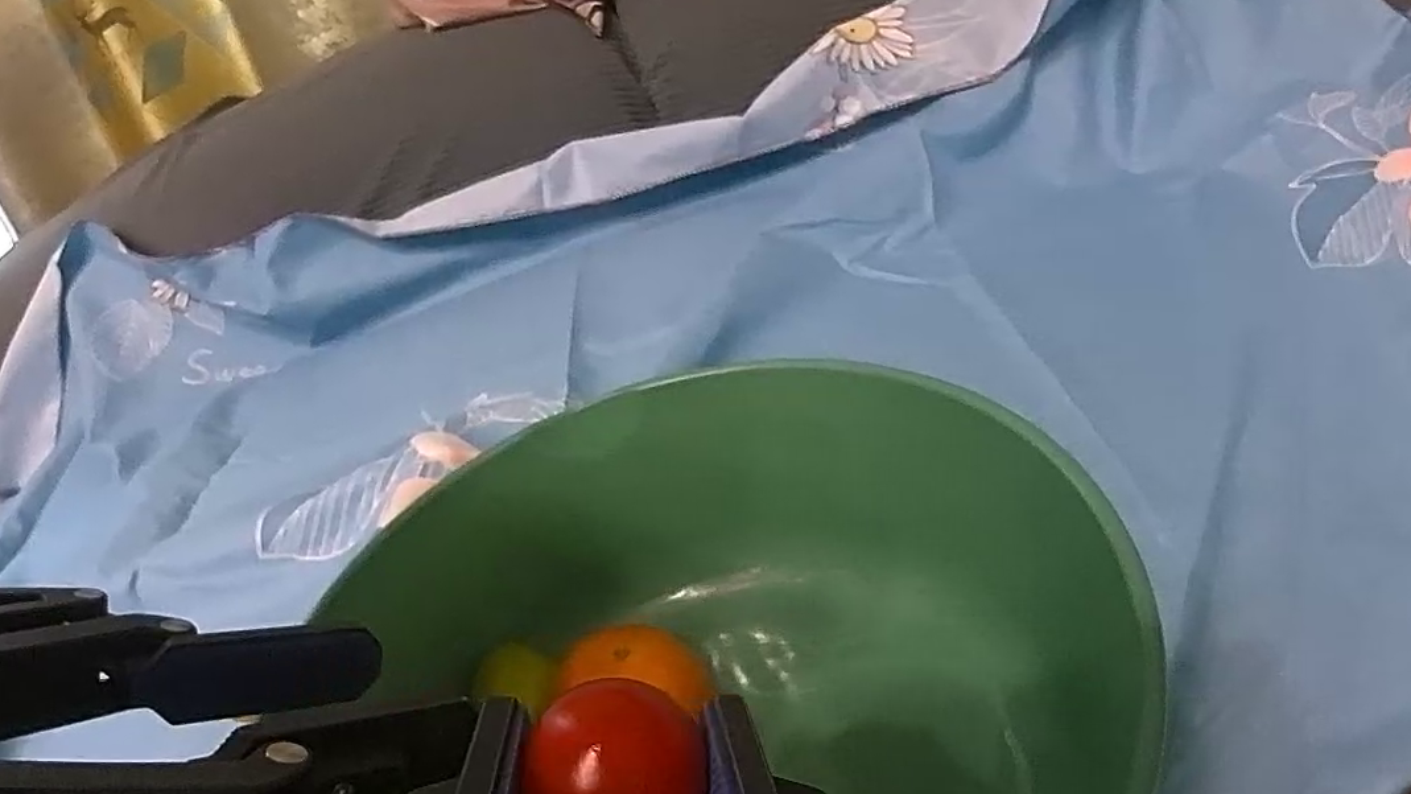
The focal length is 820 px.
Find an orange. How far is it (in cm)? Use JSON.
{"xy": [630, 655], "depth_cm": 21.2}
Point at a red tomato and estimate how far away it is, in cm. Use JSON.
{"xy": [614, 774], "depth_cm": 10.1}
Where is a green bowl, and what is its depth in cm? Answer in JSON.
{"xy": [1013, 530], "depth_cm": 18.0}
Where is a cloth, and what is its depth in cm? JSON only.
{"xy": [881, 239], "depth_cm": 40.5}
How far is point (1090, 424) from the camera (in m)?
0.271
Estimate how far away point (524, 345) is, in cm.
45.0
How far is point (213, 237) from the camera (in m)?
0.559
